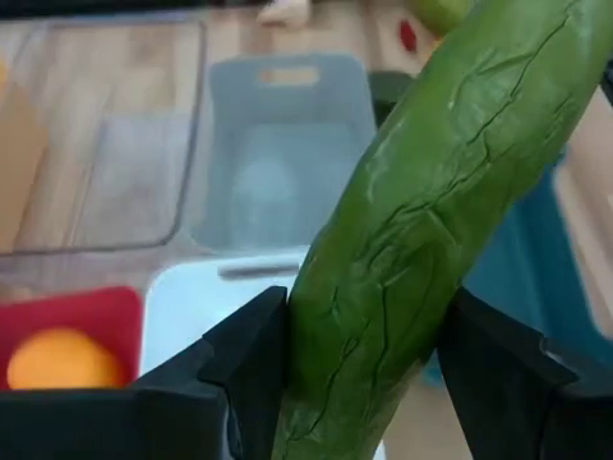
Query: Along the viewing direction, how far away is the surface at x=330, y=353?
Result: 89 millimeters
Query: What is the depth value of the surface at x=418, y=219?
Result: 80 millimeters
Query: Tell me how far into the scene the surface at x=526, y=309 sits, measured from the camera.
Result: 322 millimeters
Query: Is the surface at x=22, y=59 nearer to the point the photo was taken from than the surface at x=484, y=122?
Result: no
